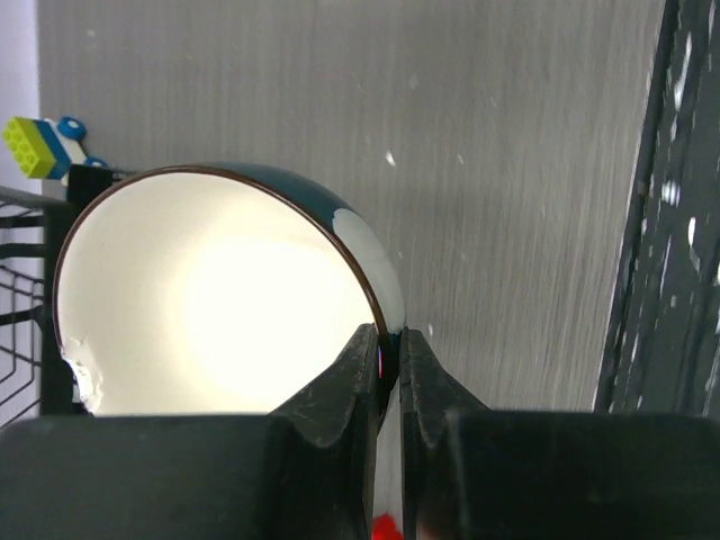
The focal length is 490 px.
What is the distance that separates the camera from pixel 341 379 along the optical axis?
0.095 meters

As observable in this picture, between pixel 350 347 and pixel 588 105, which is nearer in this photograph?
pixel 350 347

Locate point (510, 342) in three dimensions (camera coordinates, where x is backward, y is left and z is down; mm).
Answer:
(-382, -121, 58)

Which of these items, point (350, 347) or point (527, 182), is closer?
point (350, 347)

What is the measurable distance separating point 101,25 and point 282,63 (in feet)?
0.876

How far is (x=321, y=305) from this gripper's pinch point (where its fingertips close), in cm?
4.9

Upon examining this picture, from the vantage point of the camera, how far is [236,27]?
1.578 ft

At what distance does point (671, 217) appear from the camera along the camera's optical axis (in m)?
0.316

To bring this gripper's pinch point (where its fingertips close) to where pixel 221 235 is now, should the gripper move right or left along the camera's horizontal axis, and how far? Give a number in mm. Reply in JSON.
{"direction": "left", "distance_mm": 60}

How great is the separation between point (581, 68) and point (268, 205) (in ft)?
0.892

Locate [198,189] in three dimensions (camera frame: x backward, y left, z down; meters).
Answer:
(-0.164, 0.053, -0.026)

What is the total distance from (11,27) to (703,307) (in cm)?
80.5

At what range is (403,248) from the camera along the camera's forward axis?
41.9 centimetres

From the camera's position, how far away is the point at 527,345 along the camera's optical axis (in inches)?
14.77

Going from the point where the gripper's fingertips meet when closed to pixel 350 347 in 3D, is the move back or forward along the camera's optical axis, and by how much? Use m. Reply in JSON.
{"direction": "back", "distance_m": 0.032}

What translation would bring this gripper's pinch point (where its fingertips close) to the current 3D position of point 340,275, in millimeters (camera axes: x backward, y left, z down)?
(-36, 15, -17)

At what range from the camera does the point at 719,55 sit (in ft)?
0.959

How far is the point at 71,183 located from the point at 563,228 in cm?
48.9

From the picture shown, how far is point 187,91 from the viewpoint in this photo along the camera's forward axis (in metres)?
0.522

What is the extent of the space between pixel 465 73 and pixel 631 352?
0.245 m

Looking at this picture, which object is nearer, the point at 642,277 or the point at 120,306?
the point at 120,306

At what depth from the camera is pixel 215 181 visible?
6.44 inches

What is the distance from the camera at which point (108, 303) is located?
0.174 meters

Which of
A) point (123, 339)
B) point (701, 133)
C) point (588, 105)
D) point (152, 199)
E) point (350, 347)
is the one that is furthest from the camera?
point (588, 105)

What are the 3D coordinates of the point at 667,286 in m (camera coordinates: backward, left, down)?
(-0.321, -0.214, 0.011)

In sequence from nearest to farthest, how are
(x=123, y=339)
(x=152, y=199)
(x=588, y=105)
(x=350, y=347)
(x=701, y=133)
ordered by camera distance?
(x=350, y=347), (x=152, y=199), (x=123, y=339), (x=701, y=133), (x=588, y=105)

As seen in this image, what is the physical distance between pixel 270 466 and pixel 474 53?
0.395m
